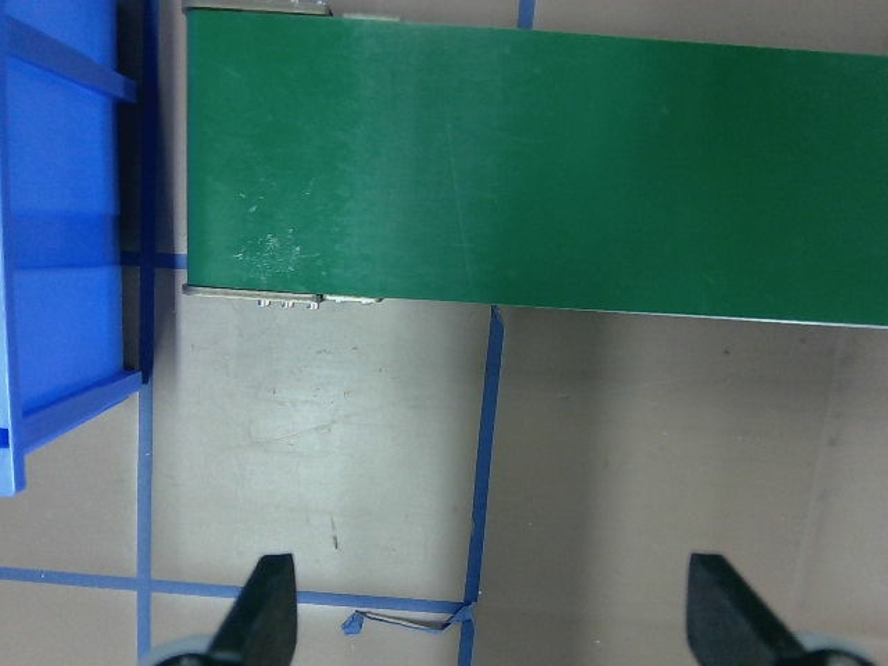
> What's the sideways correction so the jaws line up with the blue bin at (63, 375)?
To be in line with the blue bin at (63, 375), the fingertips should slide 23.4 cm left.
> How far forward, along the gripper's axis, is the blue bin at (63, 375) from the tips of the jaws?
Counting only the direction the gripper points, the blue bin at (63, 375) is ahead of the jaw tips by 20.7 cm.
